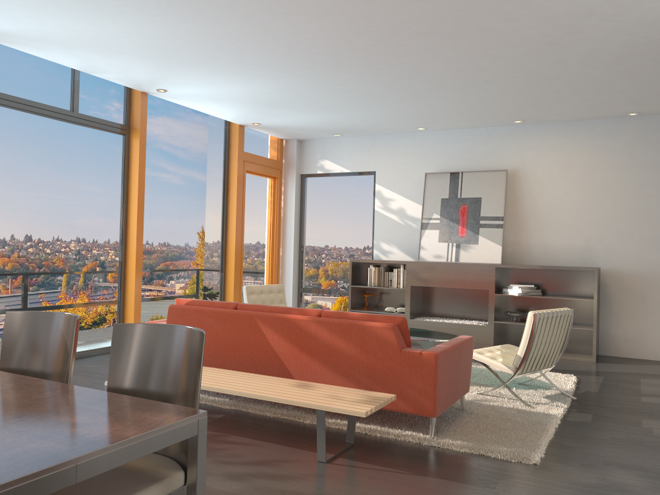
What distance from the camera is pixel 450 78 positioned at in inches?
243

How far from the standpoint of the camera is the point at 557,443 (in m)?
4.04

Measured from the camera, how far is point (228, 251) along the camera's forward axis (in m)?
8.84

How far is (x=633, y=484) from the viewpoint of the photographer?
3.35m

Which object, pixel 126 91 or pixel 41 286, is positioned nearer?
pixel 41 286

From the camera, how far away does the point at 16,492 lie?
1435 millimetres

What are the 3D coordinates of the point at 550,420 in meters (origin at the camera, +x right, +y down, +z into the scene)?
(1.68, 1.32, 4.44)

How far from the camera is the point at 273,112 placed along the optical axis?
7973 mm

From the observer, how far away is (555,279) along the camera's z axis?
25.8ft

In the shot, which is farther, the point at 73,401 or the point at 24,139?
the point at 24,139

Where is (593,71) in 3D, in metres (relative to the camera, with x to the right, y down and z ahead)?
(2.63, -1.76, 5.80)

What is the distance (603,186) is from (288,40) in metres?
4.88

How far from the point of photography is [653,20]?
451 cm

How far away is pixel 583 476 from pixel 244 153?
6771 mm

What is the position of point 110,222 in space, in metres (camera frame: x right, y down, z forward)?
(-2.60, -0.30, 6.95)

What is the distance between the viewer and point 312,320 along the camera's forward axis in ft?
13.9

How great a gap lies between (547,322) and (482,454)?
1.66 metres

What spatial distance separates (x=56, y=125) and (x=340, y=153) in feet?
15.0

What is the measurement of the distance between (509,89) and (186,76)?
3583 millimetres

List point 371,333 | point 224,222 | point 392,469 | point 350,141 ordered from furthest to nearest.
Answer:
point 350,141 → point 224,222 → point 371,333 → point 392,469

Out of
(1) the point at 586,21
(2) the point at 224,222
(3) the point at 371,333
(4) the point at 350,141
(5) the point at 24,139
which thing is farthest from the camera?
(4) the point at 350,141

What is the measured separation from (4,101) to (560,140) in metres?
6.77

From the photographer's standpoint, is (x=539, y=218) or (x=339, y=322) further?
(x=539, y=218)
